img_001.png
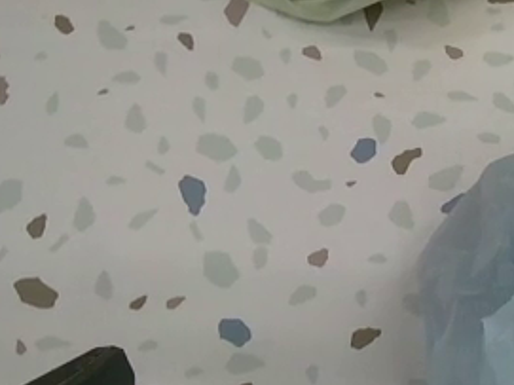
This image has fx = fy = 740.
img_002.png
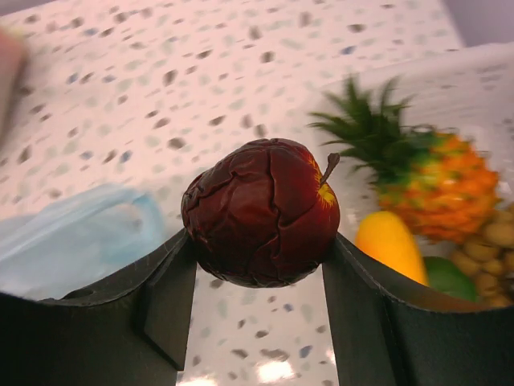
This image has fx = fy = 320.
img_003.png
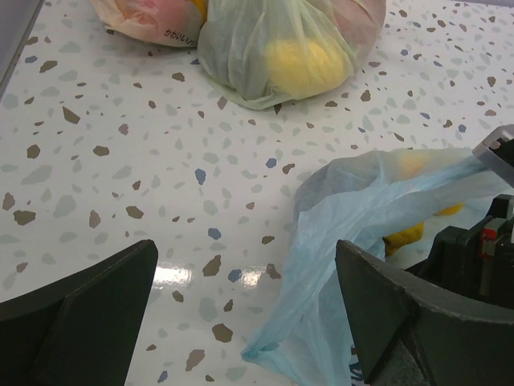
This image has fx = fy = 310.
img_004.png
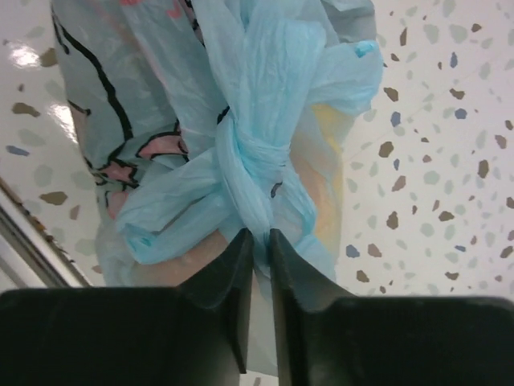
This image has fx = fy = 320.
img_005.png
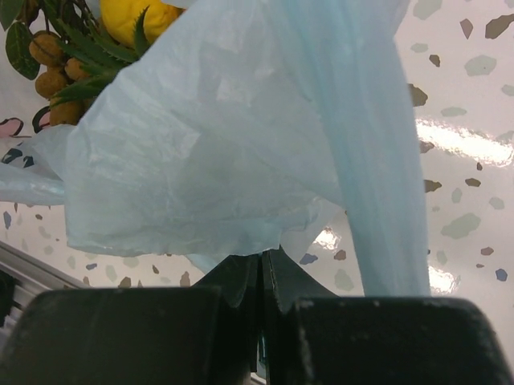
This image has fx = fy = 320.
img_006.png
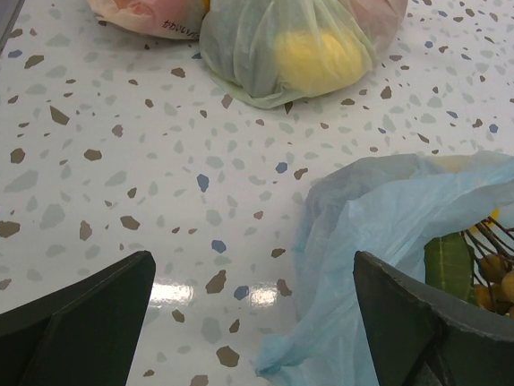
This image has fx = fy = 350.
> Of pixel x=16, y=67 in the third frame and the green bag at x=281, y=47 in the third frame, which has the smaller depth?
The green bag at x=281, y=47 in the third frame.
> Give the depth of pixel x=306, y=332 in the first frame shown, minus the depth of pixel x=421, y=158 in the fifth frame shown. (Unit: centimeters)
9.7 cm.
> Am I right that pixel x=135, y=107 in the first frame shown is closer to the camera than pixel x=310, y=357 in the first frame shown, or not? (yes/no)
No.
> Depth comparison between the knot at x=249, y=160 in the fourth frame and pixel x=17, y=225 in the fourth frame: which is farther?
Pixel x=17, y=225 in the fourth frame.
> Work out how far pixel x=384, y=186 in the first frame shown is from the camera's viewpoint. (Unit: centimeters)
~36.9 cm.
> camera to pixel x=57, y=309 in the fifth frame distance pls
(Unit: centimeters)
~3.3 cm.
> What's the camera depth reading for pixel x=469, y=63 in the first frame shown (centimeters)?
~40.0 cm.
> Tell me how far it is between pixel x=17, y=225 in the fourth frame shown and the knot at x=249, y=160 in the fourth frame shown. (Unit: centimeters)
~23.8 cm.
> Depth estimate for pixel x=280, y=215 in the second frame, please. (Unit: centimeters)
~11.5 cm.
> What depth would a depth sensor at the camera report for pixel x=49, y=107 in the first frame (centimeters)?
~39.8 cm.
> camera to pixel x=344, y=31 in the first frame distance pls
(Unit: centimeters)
~41.2 cm.
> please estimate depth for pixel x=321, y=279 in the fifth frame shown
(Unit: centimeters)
~27.5 cm.
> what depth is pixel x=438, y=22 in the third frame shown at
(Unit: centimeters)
~54.9 cm.
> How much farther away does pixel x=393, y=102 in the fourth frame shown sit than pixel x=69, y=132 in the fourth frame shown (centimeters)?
~6.2 cm.
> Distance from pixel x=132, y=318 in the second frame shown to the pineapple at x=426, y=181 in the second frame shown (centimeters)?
~26.2 cm.
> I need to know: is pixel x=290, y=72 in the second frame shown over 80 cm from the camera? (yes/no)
No.
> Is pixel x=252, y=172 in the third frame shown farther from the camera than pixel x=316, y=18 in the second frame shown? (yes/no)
No.
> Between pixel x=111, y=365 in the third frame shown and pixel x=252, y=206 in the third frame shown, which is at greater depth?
Pixel x=252, y=206 in the third frame shown.
